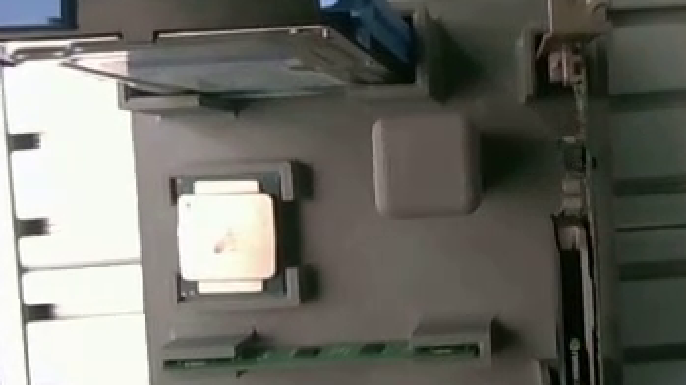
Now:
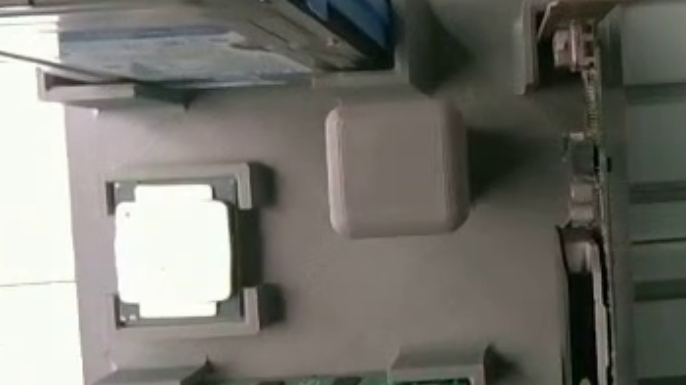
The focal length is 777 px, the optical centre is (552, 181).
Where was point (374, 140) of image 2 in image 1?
[409, 144]
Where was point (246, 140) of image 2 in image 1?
[288, 142]
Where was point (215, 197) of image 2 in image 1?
[262, 190]
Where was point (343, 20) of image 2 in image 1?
[379, 47]
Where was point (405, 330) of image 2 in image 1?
[423, 305]
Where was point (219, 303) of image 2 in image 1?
[265, 280]
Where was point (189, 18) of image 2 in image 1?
[264, 50]
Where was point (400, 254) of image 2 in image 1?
[418, 239]
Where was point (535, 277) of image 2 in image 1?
[534, 260]
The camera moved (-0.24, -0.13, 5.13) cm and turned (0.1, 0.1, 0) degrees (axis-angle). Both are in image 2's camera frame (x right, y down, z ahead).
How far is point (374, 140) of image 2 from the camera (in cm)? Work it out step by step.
Same point in image 1: (409, 144)
Lens distortion: small
Corrected for the turn = (409, 144) rotated by (-0.1, -0.1, 0) degrees = (408, 145)
Disparity in x = 408 − 374 = 34 px
Pixels from centre = 408 − 552 = -144 px
Depth = (focal length × move right − pixels from centre × move ahead) / disparity = (777 × (-0.24) − (-144) × 5.13) / 34 = (-186.48 − (-738.72)) / 34 = 552.24 / 34 = 16.2 cm
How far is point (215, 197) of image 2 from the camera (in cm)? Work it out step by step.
Same point in image 1: (262, 190)
Lens distortion: small
Corrected for the turn = (262, 190) rotated by (-0.1, -0.1, 0) degrees = (260, 191)
Disparity in x = 260 − 215 = 45 px
Pixels from centre = 260 − 552 = -292 px
Depth = (focal length × move right − pixels from centre × move ahead) / disparity = (777 × (-0.24) − (-292) × 5.13) / 45 = (-186.48 − (-1497.96)) / 45 = 1311.48 / 45 = 29.1 cm
